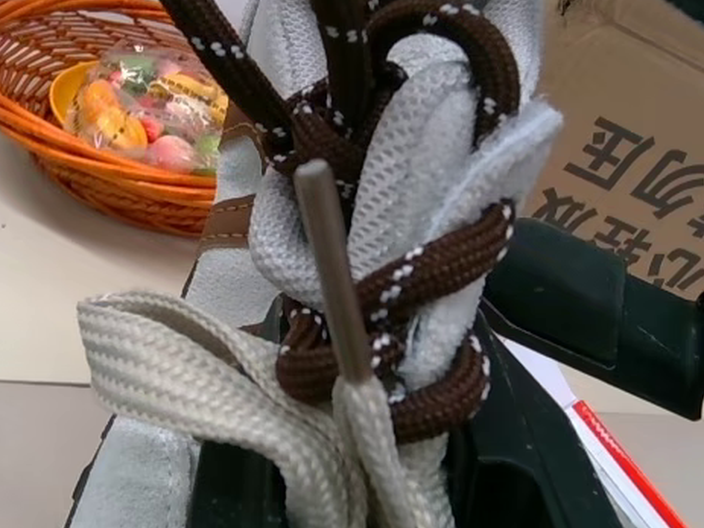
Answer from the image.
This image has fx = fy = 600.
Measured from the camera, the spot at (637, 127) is 43.0cm away.
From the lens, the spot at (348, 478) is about 6.1cm away.
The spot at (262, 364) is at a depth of 6.4cm.
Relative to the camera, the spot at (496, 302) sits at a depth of 13.3cm.
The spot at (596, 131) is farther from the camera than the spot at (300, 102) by 36.5cm.
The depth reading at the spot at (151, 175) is 31.6cm.
